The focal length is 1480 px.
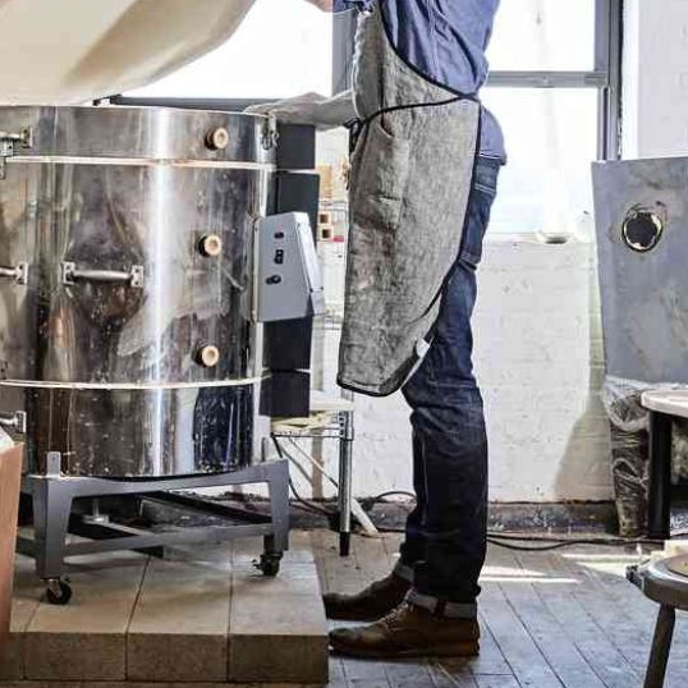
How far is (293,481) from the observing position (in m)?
4.18

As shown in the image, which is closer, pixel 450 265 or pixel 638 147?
pixel 450 265

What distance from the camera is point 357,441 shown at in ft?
13.6

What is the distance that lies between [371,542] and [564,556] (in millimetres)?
496

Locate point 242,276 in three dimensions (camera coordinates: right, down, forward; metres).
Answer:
(-0.21, -0.14, 3.03)

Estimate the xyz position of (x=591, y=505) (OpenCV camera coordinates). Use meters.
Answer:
(0.69, 0.45, 4.20)

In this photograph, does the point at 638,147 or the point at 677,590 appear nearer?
the point at 677,590

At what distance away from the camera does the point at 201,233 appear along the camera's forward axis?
2931 mm

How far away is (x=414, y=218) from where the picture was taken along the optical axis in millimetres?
2841

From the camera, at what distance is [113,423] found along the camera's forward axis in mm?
2924

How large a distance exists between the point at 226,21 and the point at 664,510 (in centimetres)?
173

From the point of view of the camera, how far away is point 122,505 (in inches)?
144

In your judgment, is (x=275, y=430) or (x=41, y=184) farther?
(x=275, y=430)

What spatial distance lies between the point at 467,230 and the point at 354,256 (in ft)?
0.73

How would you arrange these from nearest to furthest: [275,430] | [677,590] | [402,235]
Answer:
[677,590] → [402,235] → [275,430]

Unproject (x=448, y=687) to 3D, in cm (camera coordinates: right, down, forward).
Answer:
(19, 62, 273)

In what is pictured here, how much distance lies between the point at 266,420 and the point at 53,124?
85 centimetres

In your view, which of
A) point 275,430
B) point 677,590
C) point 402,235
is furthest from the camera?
point 275,430

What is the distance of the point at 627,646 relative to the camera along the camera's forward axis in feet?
9.99

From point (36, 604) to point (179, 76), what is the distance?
6.01 ft

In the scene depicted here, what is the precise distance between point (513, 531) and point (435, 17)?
1774 millimetres

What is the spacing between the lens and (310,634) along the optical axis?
2.72 meters

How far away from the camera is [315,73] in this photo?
166 inches
